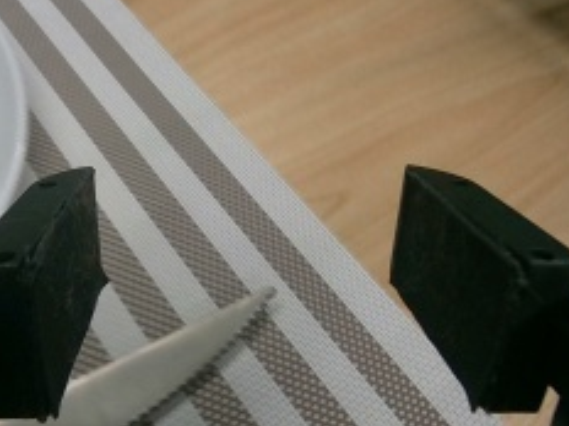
* **closer one (the surface at [342, 167], the surface at [489, 25]):** the surface at [342, 167]
* **the surface at [192, 179] depth from viewpoint:** 180 mm
* **the surface at [192, 179]–the surface at [248, 314] distance:** 52 mm
* **the surface at [123, 94] distance to camera:** 193 mm
* **viewer distance to the surface at [111, 69]:** 198 mm
* **proximity winner the surface at [248, 314] vs the surface at [150, 82]:** the surface at [248, 314]
